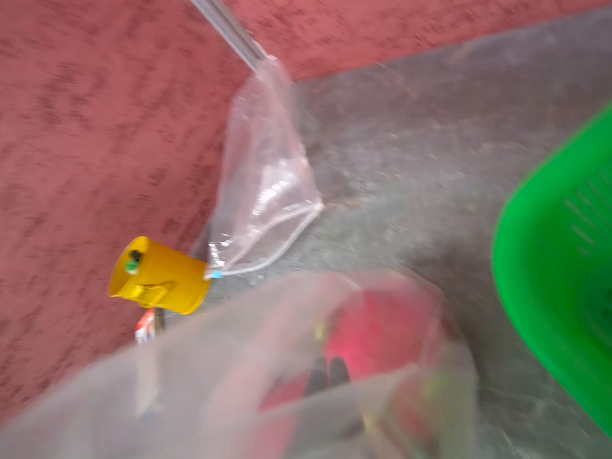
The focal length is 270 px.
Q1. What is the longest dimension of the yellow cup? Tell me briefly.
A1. At its longest, the yellow cup measures roughly 15.0 centimetres.

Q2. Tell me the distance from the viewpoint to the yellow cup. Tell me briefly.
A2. From the lens, the yellow cup is about 41.8 centimetres away.

